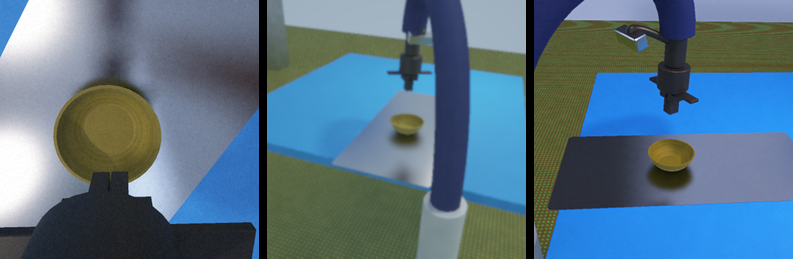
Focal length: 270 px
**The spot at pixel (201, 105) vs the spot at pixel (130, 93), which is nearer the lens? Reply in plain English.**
The spot at pixel (130, 93) is closest.

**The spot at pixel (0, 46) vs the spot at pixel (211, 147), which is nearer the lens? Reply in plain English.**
The spot at pixel (0, 46) is closest.

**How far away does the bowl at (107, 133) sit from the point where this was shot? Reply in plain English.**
About 29.3 cm from the camera.

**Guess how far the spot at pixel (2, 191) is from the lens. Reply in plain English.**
Its depth is about 31.2 cm.

